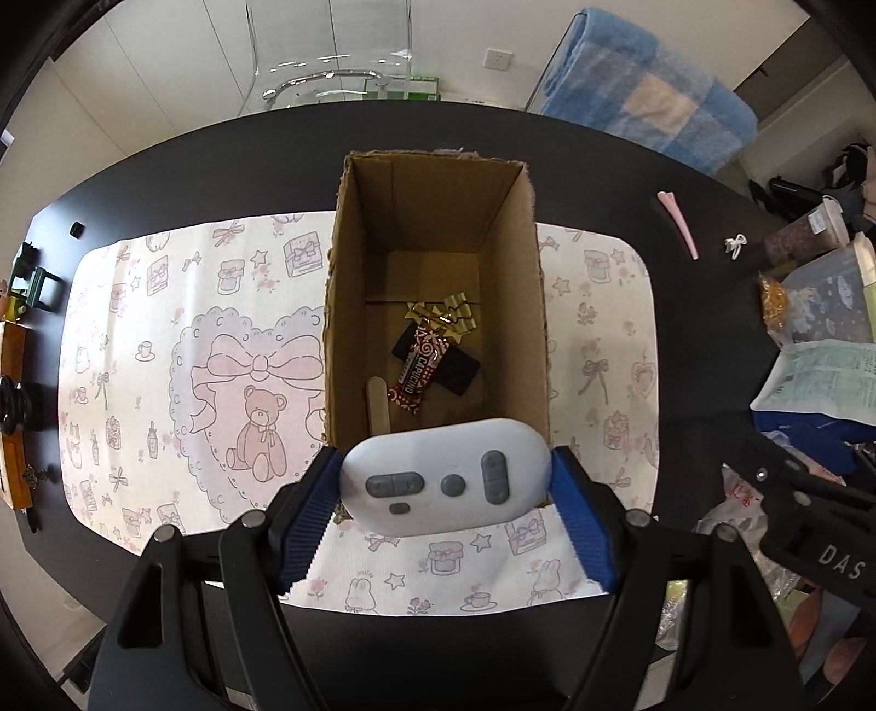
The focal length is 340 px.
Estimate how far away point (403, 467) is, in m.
0.10
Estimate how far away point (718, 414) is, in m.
0.32
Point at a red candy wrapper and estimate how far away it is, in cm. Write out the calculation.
Location: (430, 347)
Edge pixels: (399, 405), (435, 333)
Apparent size = sqrt((435 - 399)^2 + (405 - 333)^2) = 80 px
Physical size: about 6.7 cm
Distance = focal length * physical size / apparent size = 340 * 6.7 / 80 = 28.5 cm
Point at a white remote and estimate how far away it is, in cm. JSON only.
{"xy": [485, 472], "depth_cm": 10.0}
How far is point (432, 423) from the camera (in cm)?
27.9
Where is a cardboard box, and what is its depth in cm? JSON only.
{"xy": [427, 228], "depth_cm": 25.1}
